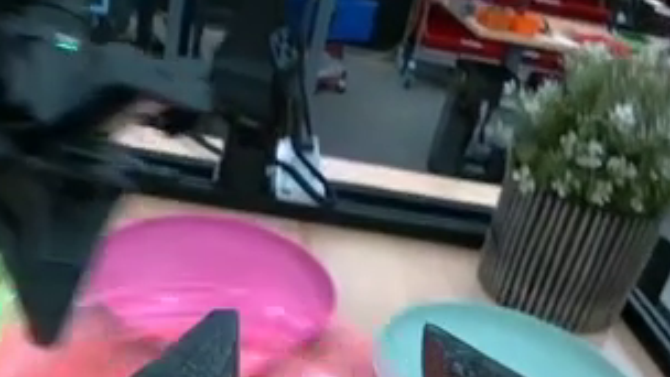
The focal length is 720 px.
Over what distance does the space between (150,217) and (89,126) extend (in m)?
0.380

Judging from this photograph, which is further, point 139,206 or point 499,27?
point 499,27

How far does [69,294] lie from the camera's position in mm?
299

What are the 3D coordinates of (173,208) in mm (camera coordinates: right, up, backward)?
(-160, -20, -686)

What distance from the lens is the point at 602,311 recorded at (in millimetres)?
632

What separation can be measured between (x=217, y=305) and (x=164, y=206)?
176mm

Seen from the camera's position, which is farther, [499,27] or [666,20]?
[666,20]

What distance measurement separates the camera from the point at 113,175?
31.2 cm

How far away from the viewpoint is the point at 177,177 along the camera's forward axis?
2.313ft

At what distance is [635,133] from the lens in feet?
1.829

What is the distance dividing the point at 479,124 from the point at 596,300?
2.732 metres

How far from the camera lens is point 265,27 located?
0.625m

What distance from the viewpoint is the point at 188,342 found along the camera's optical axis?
0.297ft

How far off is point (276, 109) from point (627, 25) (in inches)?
128.84

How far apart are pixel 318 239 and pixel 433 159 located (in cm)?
258.2

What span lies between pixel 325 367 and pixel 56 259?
0.871ft

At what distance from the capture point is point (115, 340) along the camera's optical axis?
1.588 feet

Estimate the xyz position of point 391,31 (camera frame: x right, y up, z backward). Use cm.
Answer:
(33.7, 99.4, -465.8)

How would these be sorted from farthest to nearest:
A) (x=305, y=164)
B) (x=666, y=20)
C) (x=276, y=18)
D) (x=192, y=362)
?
(x=666, y=20) > (x=305, y=164) > (x=276, y=18) > (x=192, y=362)

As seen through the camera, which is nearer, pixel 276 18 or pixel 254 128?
pixel 276 18

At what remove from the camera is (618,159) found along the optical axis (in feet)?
1.849

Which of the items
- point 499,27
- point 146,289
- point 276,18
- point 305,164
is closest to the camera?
point 146,289

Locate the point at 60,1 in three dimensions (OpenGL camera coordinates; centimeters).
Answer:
(-13.3, 9.1, -33.4)
